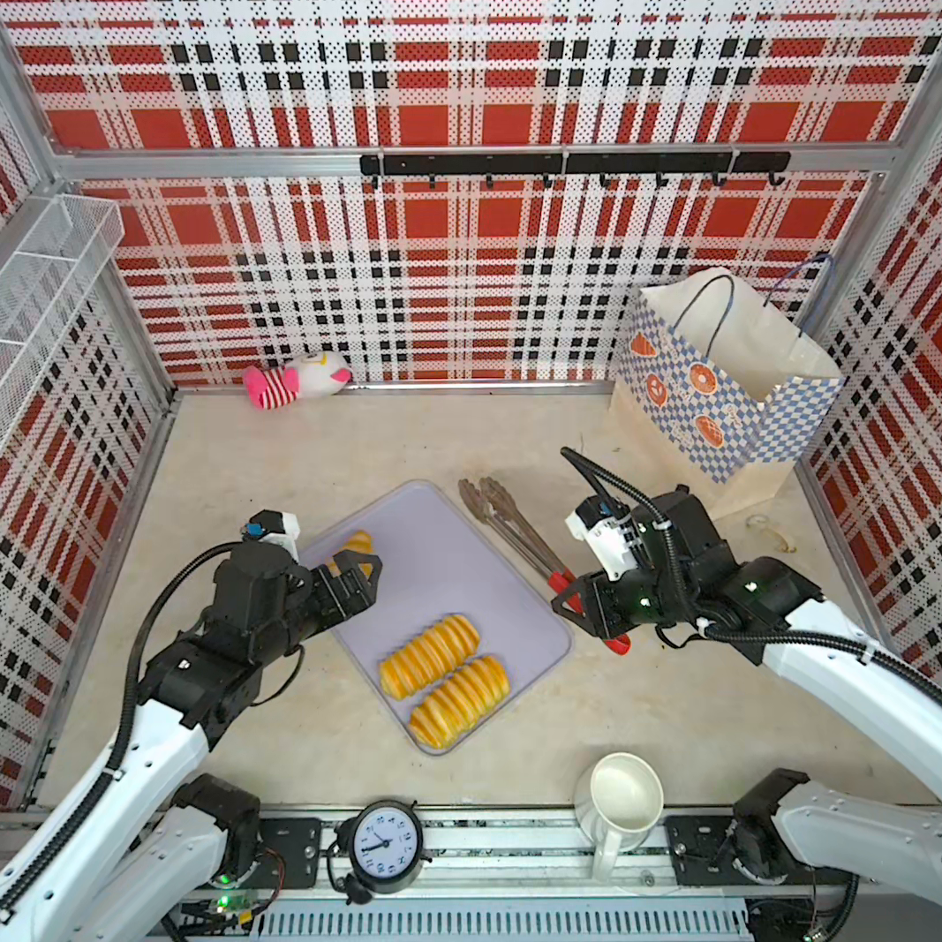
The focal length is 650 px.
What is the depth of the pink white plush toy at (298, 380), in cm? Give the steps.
Opposite edges: (245, 392), (350, 369)
Actual size ≈ 18.7 cm
Size in the image = √((350 − 245)² + (392 − 369)²) = 107 px
Depth = focal length × actual size / size in the image = 650 × 18.7 / 107 = 113.6 cm
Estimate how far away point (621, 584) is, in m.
0.683
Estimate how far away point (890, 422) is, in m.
0.962
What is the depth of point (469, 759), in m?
0.816
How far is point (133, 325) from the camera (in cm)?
111.9
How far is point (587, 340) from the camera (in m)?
1.225
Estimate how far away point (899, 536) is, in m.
0.950
